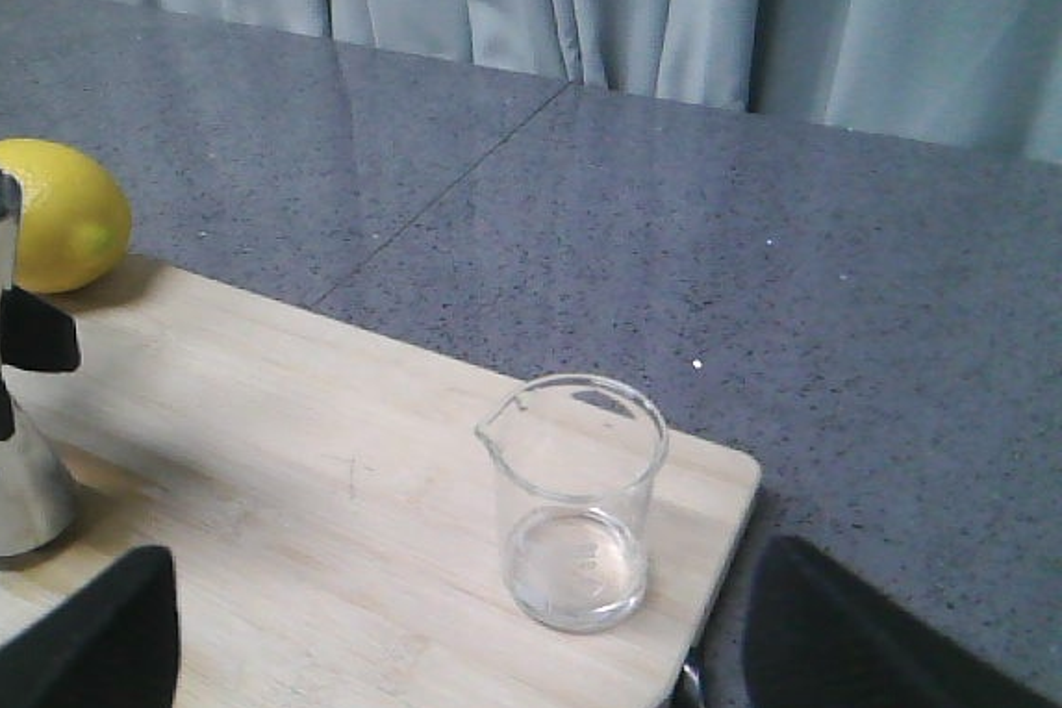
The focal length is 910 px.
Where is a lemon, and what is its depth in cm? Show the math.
Pixel: (75, 215)
Edges: (43, 139), (84, 284)
Size in the image = √((84 − 43)² + (284 − 139)²) = 151 px
Actual size ≈ 6.3 cm
Depth = focal length × actual size ÷ size in the image = 910 × 6.3 ÷ 151 = 38.0 cm
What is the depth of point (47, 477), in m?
0.292
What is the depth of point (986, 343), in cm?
39.2
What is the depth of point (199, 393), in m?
0.355
